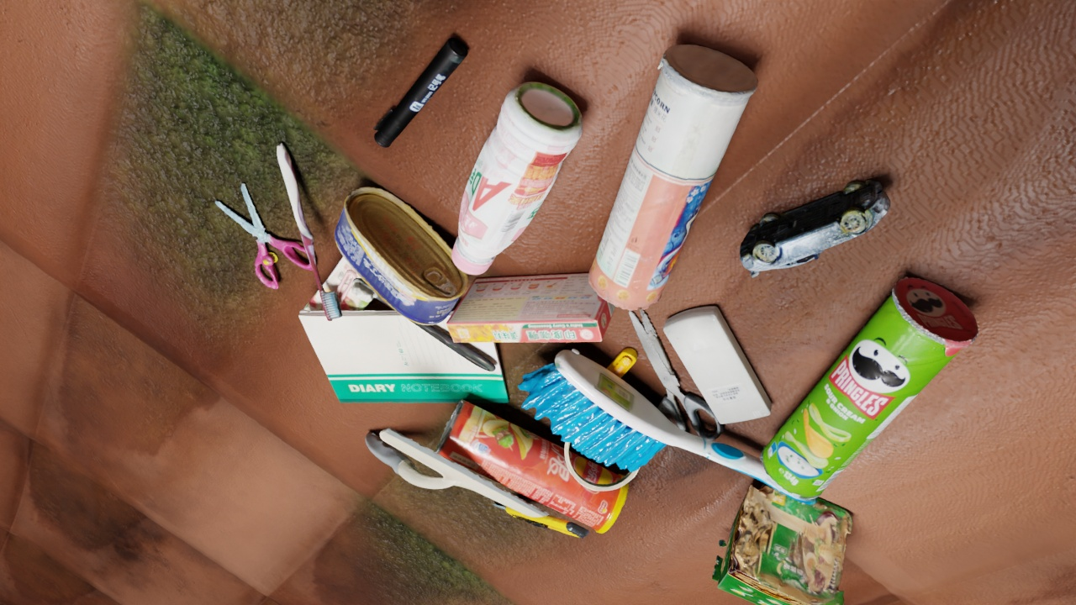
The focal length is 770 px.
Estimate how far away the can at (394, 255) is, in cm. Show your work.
Edge pixels: (344, 202), (453, 310)
Real size across the view ≈ 14.9 cm
Size in pixels = √((453 - 344)² + (310 - 202)²) = 153 px
Distance = focal length · real size / size in pixels = 770 · 14.9 / 153 = 75.0 cm
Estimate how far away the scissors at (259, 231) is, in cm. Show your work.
Edge pixels: (219, 200), (270, 288)
Real size across the view ≈ 11.2 cm
Size in pixels = √((270 - 219)² + (288 - 200)²) = 102 px
Distance = focal length · real size / size in pixels = 770 · 11.2 / 102 = 84.5 cm
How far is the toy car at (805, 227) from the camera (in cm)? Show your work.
Edge pixels: (739, 257), (889, 200)
Real size across the view ≈ 12.8 cm
Size in pixels = √((889 - 739)² + (257 - 200)²) = 160 px
Distance = focal length · real size / size in pixels = 770 · 12.8 / 160 = 61.6 cm
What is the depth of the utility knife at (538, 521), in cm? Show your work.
Edge pixels: (494, 505), (587, 534)
Real size across the view ≈ 12.0 cm
Size in pixels = √((587 - 494)² + (534 - 505)²) = 97 px
Distance = focal length · real size / size in pixels = 770 · 12.0 / 97 = 95.3 cm
